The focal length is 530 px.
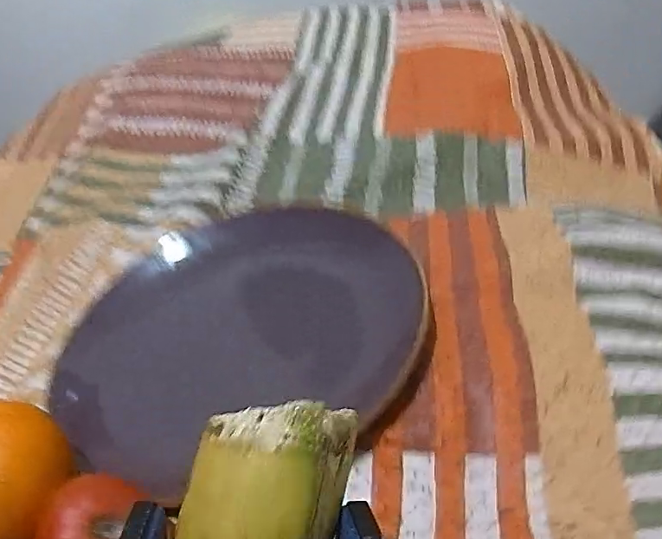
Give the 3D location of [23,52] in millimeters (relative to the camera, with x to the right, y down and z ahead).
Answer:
(-796, -650, 1221)

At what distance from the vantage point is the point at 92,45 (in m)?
1.24

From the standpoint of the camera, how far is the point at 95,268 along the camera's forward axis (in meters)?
0.35

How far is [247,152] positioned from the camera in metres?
0.42

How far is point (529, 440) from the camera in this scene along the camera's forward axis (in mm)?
193

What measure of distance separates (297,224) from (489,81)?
0.29 m

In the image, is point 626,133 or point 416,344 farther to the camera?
point 626,133

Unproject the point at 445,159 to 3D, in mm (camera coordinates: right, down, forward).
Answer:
(89, -86, 403)

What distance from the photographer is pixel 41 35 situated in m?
1.20

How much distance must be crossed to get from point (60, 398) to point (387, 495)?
6.75 inches

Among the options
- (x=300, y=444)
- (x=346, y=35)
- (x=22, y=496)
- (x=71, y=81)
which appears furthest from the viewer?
(x=71, y=81)

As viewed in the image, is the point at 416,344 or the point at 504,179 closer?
the point at 416,344

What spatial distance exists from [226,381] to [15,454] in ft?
0.34

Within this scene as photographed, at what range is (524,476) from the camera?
18.2cm

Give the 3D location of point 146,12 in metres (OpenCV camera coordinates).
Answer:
(-0.428, -0.678, 1.200)

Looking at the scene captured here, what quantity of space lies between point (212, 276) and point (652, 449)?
0.795 feet

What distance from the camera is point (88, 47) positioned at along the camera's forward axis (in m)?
1.24

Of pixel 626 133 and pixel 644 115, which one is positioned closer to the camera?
pixel 626 133

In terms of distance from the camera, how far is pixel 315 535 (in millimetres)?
98

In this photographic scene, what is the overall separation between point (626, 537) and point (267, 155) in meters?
0.37

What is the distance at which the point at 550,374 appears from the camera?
0.21 m

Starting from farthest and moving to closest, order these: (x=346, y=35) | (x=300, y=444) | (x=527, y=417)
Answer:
(x=346, y=35)
(x=527, y=417)
(x=300, y=444)

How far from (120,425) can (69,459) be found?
4.8 cm
